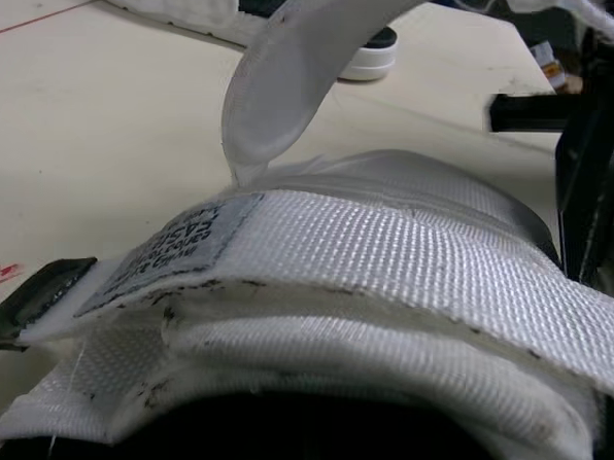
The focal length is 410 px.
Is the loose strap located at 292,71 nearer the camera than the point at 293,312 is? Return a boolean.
false
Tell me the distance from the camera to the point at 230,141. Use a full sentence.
The camera sees the point at 230,141 at a depth of 9.6 cm.
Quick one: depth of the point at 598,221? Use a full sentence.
Seen from the camera, the point at 598,221 lies at a depth of 7.7 cm.
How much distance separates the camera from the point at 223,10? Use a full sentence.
The distance between the lens and the point at 223,10 is 25.3 cm.
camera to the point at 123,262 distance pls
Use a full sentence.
The point at 123,262 appears at a camera distance of 8.0 cm.
